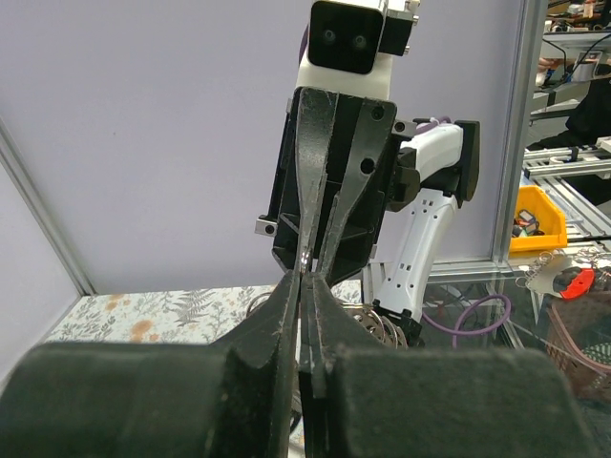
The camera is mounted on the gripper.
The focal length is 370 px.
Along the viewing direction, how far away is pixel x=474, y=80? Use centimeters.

It's 64.8 cm away.

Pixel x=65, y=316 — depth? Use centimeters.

Pixel x=65, y=316 sits about 88.2 cm away.

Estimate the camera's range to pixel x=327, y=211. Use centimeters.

Close to 19.1 cm.

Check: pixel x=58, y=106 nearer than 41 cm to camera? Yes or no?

No

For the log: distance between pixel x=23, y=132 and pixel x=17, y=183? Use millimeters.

Straight line: 120 mm.

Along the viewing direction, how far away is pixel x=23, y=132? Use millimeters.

The camera is 773 mm from pixel x=23, y=132.

